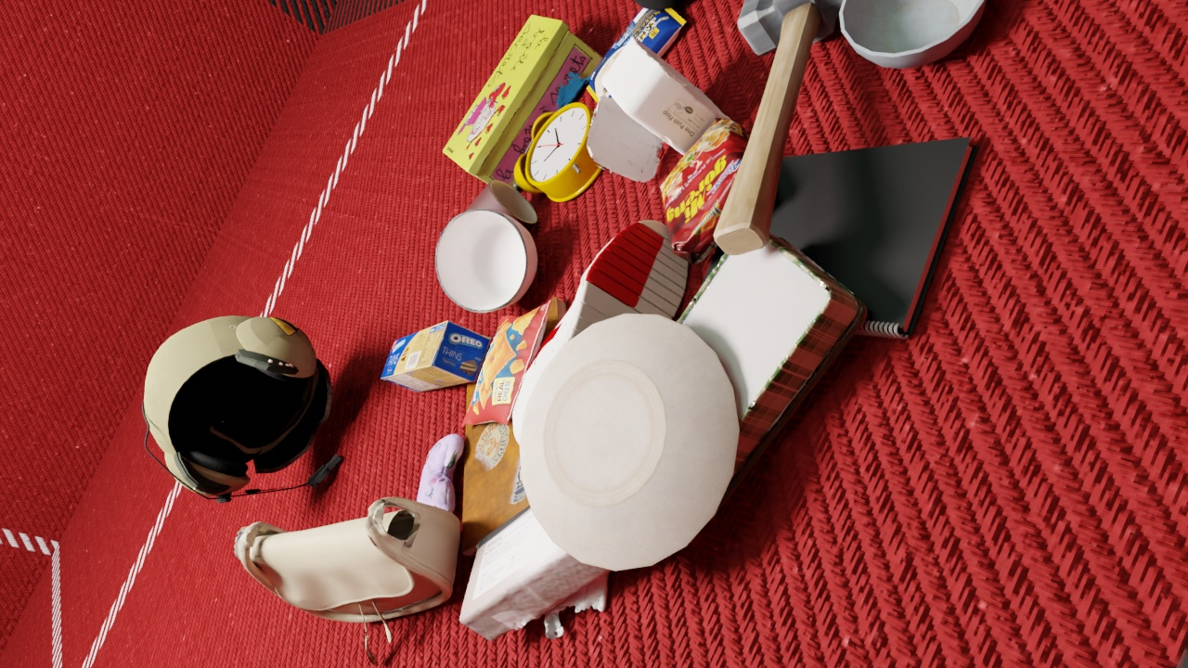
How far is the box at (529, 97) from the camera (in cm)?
111.1
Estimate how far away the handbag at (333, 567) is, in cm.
83.9
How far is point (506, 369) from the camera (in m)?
0.852
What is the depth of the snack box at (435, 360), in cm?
99.6
